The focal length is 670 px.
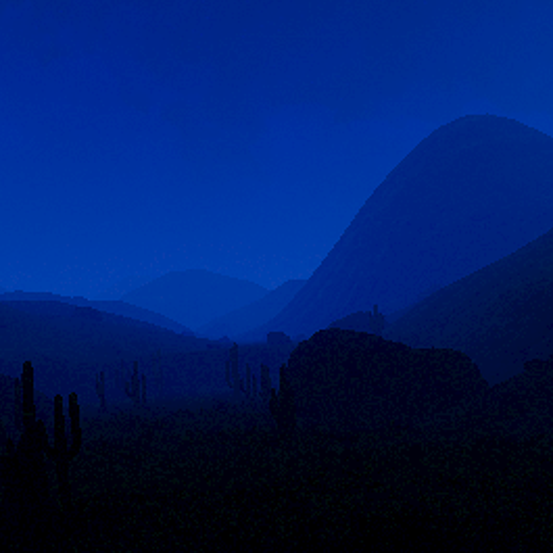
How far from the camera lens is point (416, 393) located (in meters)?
35.7

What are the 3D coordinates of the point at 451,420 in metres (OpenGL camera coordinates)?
(8.17, -6.85, -32.18)

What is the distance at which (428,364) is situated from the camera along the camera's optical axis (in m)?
36.3

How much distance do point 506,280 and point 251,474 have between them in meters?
57.4

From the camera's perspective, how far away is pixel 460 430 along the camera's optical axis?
28273 mm

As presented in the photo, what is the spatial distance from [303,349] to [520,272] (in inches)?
1539

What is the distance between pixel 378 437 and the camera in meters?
27.1

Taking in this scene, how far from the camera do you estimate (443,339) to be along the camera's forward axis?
225 feet

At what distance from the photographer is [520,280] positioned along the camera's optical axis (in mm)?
67797

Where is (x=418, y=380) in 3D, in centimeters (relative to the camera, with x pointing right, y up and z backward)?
(733, -554, -3584)

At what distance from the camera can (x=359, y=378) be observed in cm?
3702

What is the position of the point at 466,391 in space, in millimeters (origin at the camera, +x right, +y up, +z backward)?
(9784, -6088, -35972)

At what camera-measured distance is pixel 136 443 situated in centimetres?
2876

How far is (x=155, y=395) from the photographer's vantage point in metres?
69.7
